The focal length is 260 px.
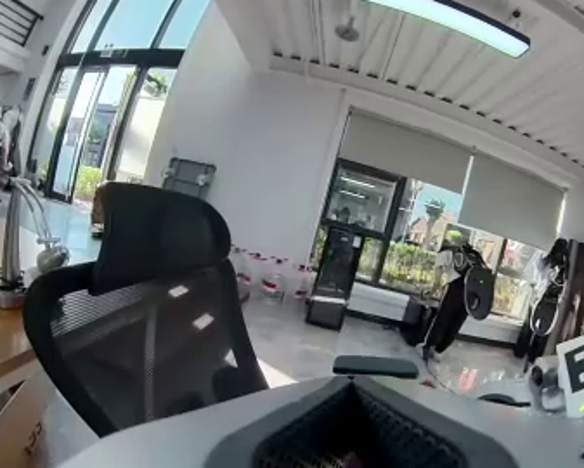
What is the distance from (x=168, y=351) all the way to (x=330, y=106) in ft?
11.29

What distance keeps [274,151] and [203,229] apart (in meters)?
2.92

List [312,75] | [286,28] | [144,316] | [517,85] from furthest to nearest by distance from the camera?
[312,75]
[286,28]
[517,85]
[144,316]

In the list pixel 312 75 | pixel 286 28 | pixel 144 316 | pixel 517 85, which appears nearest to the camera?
pixel 144 316

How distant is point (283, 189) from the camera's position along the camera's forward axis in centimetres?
333.1

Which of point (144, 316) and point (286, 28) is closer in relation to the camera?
point (144, 316)

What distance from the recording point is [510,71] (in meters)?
1.78

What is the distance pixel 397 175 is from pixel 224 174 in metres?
2.29

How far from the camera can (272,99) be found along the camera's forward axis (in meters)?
3.32

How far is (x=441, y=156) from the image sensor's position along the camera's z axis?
3.17 meters

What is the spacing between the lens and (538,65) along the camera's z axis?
4.883ft

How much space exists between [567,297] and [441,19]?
3.97 metres

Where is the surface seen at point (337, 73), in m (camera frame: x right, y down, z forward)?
(0.499, -2.078, 3.074)

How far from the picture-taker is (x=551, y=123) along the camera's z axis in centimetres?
208.1

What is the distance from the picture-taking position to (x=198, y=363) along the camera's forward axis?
0.49 m

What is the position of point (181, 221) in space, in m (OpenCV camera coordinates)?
(-0.229, -0.028, 0.540)

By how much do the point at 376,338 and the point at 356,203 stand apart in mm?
1778

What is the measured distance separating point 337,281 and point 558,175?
3.84 metres

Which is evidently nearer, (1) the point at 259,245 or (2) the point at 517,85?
(2) the point at 517,85

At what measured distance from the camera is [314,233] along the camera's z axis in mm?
3302

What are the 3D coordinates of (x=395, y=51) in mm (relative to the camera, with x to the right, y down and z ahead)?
(998, -1972, 2321)

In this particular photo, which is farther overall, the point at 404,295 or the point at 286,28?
the point at 404,295

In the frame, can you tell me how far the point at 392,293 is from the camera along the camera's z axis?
10.433 ft
